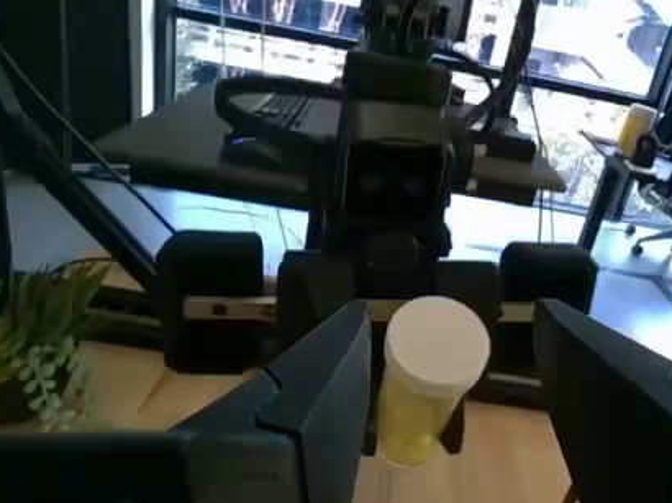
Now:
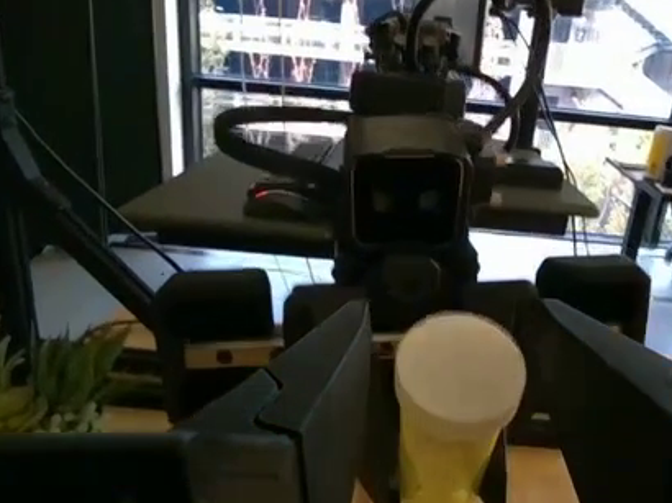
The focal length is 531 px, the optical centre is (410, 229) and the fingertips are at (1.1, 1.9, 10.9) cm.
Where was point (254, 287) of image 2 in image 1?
[250, 250]
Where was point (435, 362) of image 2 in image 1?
[419, 337]
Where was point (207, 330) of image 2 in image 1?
[205, 286]
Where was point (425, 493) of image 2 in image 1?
[397, 438]
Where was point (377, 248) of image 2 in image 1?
[363, 223]
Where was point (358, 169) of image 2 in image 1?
[351, 154]
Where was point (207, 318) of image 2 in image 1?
[205, 275]
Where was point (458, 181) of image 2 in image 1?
[440, 170]
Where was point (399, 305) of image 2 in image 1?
[378, 274]
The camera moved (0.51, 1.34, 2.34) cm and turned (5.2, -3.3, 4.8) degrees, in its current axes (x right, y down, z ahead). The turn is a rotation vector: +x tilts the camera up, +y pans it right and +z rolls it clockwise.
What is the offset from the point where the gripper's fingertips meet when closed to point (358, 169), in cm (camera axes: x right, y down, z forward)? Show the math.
In image 1: (351, 154)
Lens distortion: small
Corrected for the turn = (351, 154) rotated by (-5.2, 3.3, -4.8) degrees = (378, 207)
Shift in y = 207 − 169 = 38 px
Pixels from centre = 207 − 229 = -22 px
Depth = (focal length × move down − pixels from centre × move ahead) ÷ shift = (531 × 1.34 − (-22) × 2.34) ÷ 38 = (711.54 − (-51.48)) ÷ 38 = 763.02 ÷ 38 = 20.1 cm
Right of the camera = (x − centre x) × depth ÷ focal length = (358 − 410) × 20.1 ÷ 531 = -2.0 cm
Down from the camera = (y − centre y) × depth ÷ focal length = (169 − 229) × 20.1 ÷ 531 = -2.3 cm
Offset = (right, down, depth) − fingertips = (-2.0, -2.3, 20.1) − (1.1, 1.9, 10.9) = (-3.1, -4.2, 9.2) cm
Between the fingers? no
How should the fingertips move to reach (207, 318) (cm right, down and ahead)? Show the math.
In image 1: (205, 275)
Lens distortion: small
Corrected for the turn = (205, 275) rotated by (-5.2, 3.3, -4.8) degrees = (243, 338)
Shift in x = 243 − 207 = 36 px
Pixels from centre = 243 − 410 = -167 px
Depth = (focal length × move right − pixels from centre × move ahead) ÷ shift = (531 × 0.51 − (-167) × 2.34) ÷ 36 = (270.81 − (-390.78)) ÷ 36 = 661.59 ÷ 36 = 18.4 cm
Right of the camera = (x − centre x) × depth ÷ focal length = (207 − 410) × 18.4 ÷ 531 = -7.0 cm
Down from the camera = (y − centre y) × depth ÷ focal length = (318 − 229) × 18.4 ÷ 531 = 3.1 cm
Offset = (right, down, depth) − fingertips = (-7.0, 3.1, 18.4) − (1.1, 1.9, 10.9) = (-8.1, 1.2, 7.5) cm
Between the fingers? no
